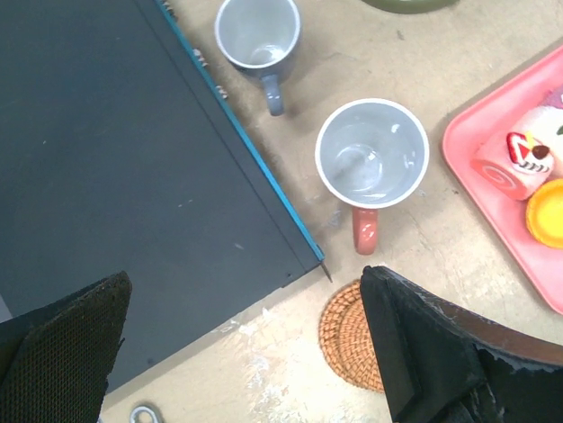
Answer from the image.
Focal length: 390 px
Which horizontal direction in the camera image points from the roll cake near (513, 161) toward the grey mug near (256, 27): left or right?
[a] left [b] right
[a]
Picture this frame reflected across its horizontal center line. On which side of the orange mug near (373, 150), left or right, does the roll cake land?
[a] left [b] right
[b]
If you stood in front of the camera looking at it, would the orange mug near (373, 150) be on your left?
[a] yes [b] no
[a]
